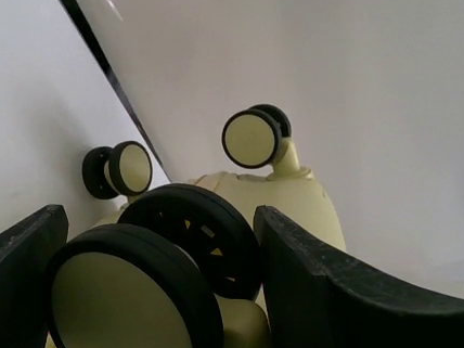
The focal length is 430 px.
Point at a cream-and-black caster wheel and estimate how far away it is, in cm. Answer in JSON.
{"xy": [120, 170], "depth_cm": 39.6}
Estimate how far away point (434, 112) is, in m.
0.545
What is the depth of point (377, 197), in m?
0.693
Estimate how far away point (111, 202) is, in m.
0.460
